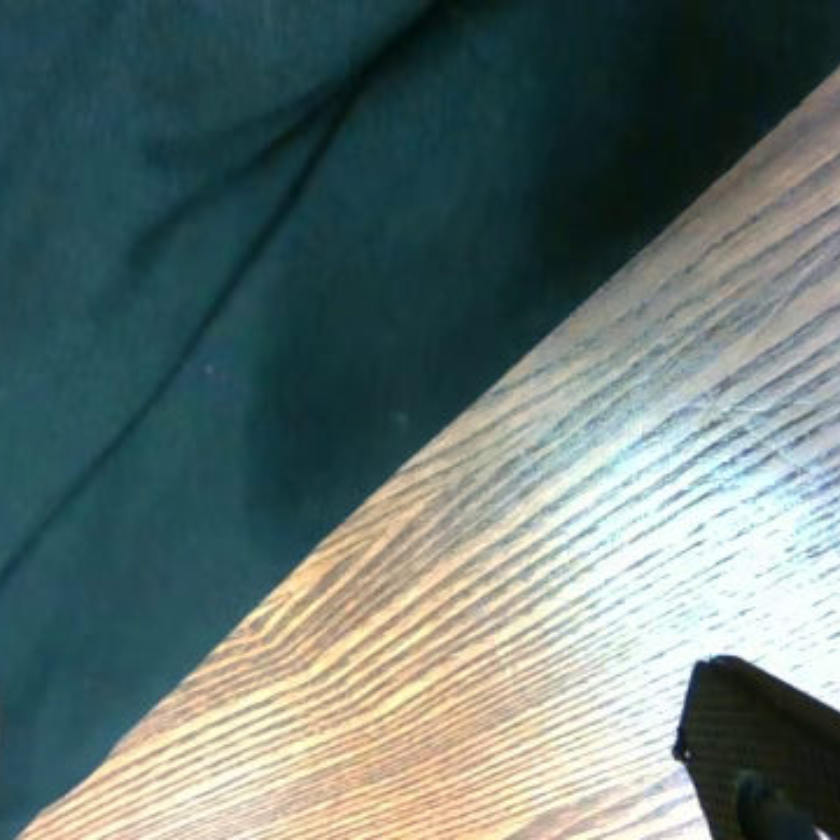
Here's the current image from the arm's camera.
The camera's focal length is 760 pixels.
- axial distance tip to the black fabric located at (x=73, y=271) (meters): 0.095
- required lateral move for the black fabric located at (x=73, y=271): left
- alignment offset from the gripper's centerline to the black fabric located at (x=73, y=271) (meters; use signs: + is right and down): (-0.060, -0.031)
